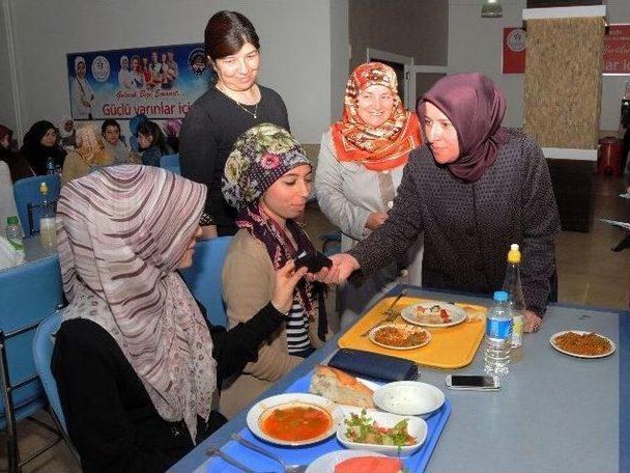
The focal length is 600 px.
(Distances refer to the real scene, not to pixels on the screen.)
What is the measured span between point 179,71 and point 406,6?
144 inches

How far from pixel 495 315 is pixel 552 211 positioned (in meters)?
0.50

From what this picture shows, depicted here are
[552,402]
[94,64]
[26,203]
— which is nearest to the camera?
[552,402]

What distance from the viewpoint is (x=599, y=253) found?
18.6 feet

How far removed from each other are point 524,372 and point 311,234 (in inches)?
193

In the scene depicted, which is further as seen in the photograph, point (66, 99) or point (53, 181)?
point (66, 99)

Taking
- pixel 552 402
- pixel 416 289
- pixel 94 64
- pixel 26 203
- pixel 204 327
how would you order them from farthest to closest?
pixel 94 64 > pixel 26 203 > pixel 416 289 > pixel 204 327 > pixel 552 402

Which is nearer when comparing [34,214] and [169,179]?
[169,179]

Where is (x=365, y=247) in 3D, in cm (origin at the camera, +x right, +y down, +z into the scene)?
(17, 4, 205)

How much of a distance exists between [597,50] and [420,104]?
4931 mm

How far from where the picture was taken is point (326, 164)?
2.68 meters

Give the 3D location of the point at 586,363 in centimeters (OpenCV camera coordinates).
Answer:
(68, 32, 151)

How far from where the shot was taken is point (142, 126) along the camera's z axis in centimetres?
622

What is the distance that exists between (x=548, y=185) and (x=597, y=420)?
0.80 meters

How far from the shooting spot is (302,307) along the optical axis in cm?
199

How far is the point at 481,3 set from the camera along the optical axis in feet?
37.4

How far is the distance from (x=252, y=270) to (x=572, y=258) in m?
4.49

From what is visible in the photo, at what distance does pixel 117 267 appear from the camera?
53.8 inches

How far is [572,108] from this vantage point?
6.11m

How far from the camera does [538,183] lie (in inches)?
71.1

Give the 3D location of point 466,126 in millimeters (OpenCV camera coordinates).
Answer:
(448, -325, 1780)

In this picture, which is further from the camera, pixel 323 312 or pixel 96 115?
pixel 96 115

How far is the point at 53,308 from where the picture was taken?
2178mm
